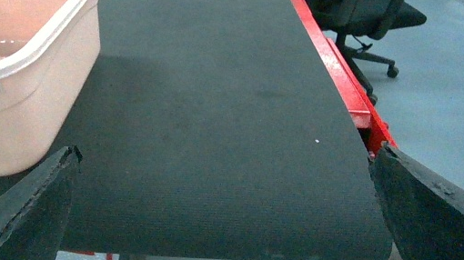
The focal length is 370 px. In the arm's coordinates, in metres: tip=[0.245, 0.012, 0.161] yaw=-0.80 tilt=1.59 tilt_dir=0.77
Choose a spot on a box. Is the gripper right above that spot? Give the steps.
Box: at (3, 114)
Spot straight below the gripper: below the picture
Error right in the picture ~ -0.172 m
Error up in the picture ~ 0.181 m
Picture right, in the arm's axes = (cos(yaw), sin(yaw)) = (cos(-0.80), sin(-0.80)) = (0.697, -0.717)
Picture up, in the arm's axes = (-sin(yaw), cos(yaw)) = (0.717, 0.697)
Move = error right * picture right + error up * picture up = -0.172 * (0.697, -0.717) + 0.181 * (0.717, 0.697) = (0.010, 0.249) m
Goal = tip + move = (0.245, 0.012) + (0.010, 0.249) = (0.255, 0.261) m
Distance to move = sqrt(0.010**2 + 0.249**2) = 0.249 m
Lined up (within 0.02 m)? 0.249 >= 0.02, so no
